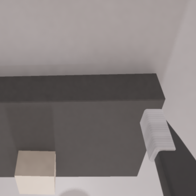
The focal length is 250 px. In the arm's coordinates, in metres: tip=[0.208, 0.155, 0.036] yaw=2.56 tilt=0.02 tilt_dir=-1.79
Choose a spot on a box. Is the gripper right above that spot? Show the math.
Box: at (55, 119)
Where the gripper would land: (67, 30)
Gap right in the image ≈ -0.008 m
Gap up in the image ≈ -0.065 m
Image right, in the arm's axes = (cos(yaw), sin(yaw)) = (cos(2.56), sin(2.56)) = (-0.836, 0.549)
Image up, in the arm's axes = (-sin(yaw), cos(yaw)) = (-0.549, -0.836)
Move = gap right * image right + gap up * image up = -0.008 * (-0.836, 0.549) + (-0.065) * (-0.549, -0.836) = (0.042, 0.050) m
Goal = tip + move = (0.208, 0.155) + (0.042, 0.050) = (0.250, 0.205) m
Length of the move = sqrt(0.042^2 + 0.050^2) = 0.065 m
Lined up (within 0.02 m)? 0.065 >= 0.02, so no
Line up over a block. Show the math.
Block: at (36, 172)
Where the gripper would land: (67, 30)
Gap right in the image ≈ -0.027 m
Gap up in the image ≈ -0.114 m
Image right, in the arm's axes = (cos(yaw), sin(yaw)) = (cos(2.56), sin(2.56)) = (-0.836, 0.549)
Image up, in the arm's axes = (-sin(yaw), cos(yaw)) = (-0.549, -0.836)
Move = gap right * image right + gap up * image up = -0.027 * (-0.836, 0.549) + (-0.114) * (-0.549, -0.836) = (0.085, 0.080) m
Goal = tip + move = (0.208, 0.155) + (0.085, 0.080) = (0.293, 0.235) m
Length of the move = sqrt(0.085^2 + 0.080^2) = 0.117 m
Already lined up (within 0.02 m)? 0.117 >= 0.02, so no
